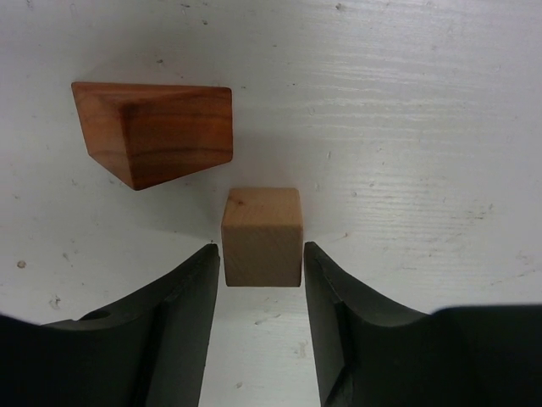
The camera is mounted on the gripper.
| true distance the small tan cube at (262, 222) to the reddish-brown wooden block at (155, 135) | 47 millimeters |
| grip width for the small tan cube | 29 millimeters |
| the reddish-brown wooden block at (155, 135) depth from viewpoint | 109 millimeters |
| sensor-to-small tan cube distance | 121 millimeters |
